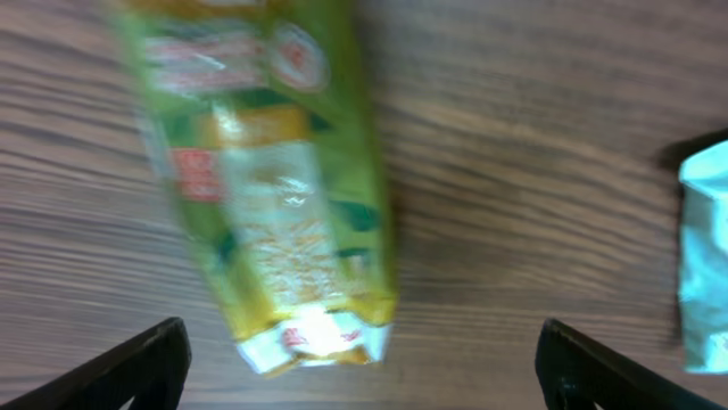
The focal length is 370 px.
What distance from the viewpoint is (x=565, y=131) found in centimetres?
14.3

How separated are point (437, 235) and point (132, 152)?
12.4 cm

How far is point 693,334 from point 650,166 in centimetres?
10.0

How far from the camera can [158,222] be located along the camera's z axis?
5.84 inches

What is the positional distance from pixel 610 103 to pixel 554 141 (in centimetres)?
2.4

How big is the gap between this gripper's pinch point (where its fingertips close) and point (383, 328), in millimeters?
52

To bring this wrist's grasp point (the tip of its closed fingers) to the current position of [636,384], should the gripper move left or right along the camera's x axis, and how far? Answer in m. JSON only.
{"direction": "right", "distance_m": 0.047}

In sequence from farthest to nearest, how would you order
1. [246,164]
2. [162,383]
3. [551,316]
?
[551,316] > [246,164] > [162,383]

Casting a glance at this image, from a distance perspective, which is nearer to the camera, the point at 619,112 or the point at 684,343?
the point at 619,112

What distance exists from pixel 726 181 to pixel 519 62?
3.72 inches

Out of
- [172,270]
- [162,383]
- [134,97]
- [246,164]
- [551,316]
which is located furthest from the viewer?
[551,316]

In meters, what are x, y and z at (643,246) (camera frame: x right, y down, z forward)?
(0.133, 0.020, 0.172)

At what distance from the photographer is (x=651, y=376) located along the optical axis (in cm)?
6.4

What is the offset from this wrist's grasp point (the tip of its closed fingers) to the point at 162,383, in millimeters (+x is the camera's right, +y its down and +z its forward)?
(-45, 6, -11)

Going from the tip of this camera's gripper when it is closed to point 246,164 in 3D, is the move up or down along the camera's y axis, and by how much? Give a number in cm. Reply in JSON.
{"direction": "up", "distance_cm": 4.6}

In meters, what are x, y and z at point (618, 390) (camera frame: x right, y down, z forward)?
(0.046, 0.033, 0.066)

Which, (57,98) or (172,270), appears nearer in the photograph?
(57,98)

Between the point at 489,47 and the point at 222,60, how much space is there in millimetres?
88

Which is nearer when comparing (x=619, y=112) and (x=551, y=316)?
(x=619, y=112)

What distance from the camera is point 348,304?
5.21 inches

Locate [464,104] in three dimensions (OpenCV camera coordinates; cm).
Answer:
(3.8, -3.6, 13.5)

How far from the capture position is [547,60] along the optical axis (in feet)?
0.428

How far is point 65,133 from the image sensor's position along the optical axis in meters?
0.129

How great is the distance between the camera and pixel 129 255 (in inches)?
6.07

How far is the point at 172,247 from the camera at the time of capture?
15.4 centimetres

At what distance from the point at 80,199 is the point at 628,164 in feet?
0.723

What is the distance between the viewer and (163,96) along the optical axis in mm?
97
